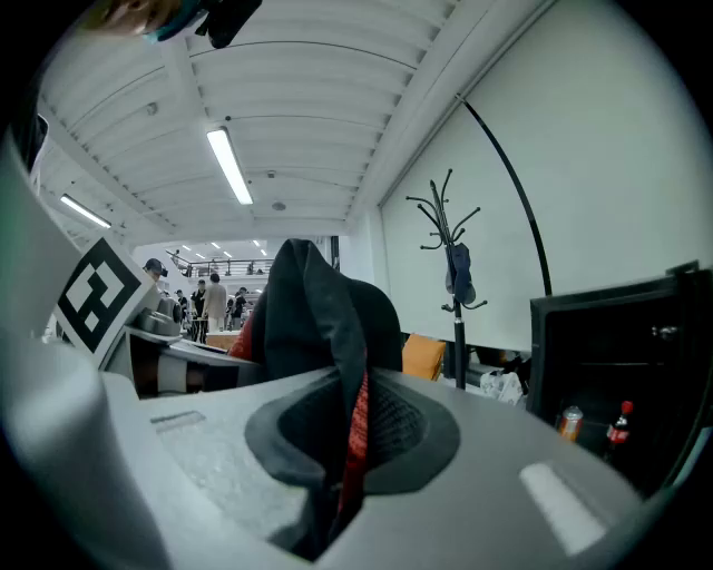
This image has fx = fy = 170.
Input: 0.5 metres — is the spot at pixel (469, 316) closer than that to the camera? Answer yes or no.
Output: No
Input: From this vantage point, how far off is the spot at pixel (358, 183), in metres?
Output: Around 2.36 metres
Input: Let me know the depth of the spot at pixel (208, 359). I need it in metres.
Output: Around 0.09 metres
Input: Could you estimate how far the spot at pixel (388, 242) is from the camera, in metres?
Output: Around 2.27 metres
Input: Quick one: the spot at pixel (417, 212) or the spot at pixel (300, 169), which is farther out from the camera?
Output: The spot at pixel (300, 169)
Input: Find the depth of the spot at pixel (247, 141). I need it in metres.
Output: Around 1.33 metres
